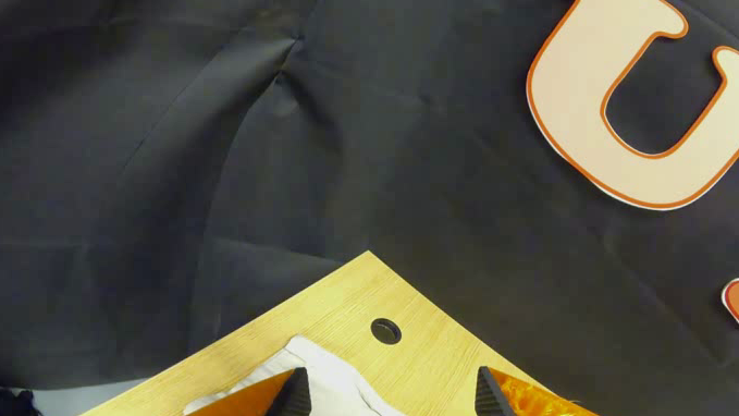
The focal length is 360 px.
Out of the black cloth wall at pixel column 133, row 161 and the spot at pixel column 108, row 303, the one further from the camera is the spot at pixel column 108, row 303.
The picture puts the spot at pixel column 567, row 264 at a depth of 430 millimeters.
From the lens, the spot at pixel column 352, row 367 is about 458 millimeters away.
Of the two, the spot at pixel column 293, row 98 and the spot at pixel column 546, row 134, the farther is the spot at pixel column 293, row 98.
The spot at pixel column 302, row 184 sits 591 millimeters from the camera.
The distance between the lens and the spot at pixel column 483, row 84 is 439 millimeters.
